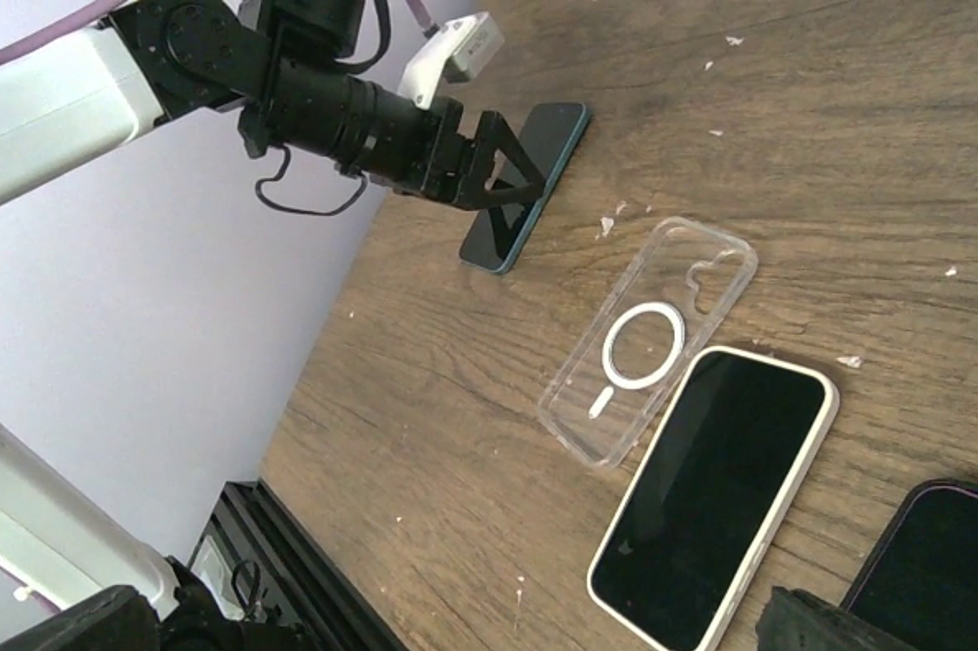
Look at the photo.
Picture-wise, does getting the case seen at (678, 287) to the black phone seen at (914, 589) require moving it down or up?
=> down
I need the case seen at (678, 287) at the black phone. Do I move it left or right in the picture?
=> right
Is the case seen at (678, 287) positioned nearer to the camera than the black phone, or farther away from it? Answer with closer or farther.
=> farther
